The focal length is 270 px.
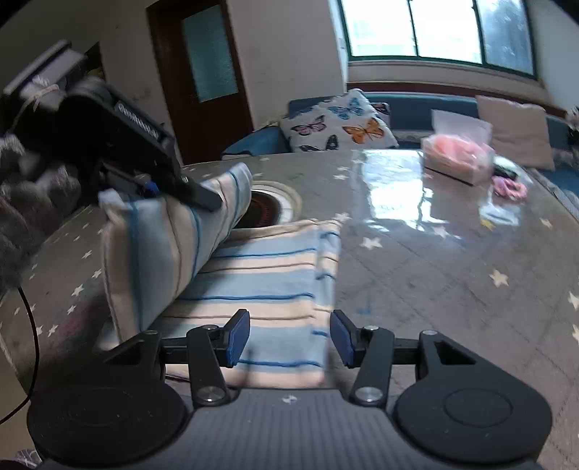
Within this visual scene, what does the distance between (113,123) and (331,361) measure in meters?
0.220

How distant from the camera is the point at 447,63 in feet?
5.508

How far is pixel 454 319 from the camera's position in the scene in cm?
18.5

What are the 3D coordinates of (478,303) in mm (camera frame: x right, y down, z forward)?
(167, 46, 190)

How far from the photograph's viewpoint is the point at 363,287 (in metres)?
0.237

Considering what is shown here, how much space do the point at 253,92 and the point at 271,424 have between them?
2323mm

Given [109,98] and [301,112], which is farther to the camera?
[301,112]

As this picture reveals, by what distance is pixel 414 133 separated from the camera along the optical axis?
158.7cm

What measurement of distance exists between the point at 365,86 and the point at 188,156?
1.838 m

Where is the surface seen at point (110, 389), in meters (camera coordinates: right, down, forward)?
(-0.044, 0.034, 0.048)

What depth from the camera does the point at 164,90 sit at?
6.785 feet

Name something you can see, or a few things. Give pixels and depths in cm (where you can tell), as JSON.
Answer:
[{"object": "round dark burner", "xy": [266, 210], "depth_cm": 41.2}, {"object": "cloth", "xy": [261, 278], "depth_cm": 26.2}, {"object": "pink ring", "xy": [508, 188]}, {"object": "butterfly pillow", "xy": [337, 125], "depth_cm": 147.1}, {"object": "table", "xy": [434, 271], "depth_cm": 23.4}]

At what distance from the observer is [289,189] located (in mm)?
454

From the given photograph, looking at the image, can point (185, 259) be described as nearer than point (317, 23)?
Yes

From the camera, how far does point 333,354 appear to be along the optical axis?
183 millimetres

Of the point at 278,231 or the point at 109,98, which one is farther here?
the point at 278,231

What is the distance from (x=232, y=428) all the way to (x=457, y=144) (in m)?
0.505

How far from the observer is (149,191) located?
0.647 ft
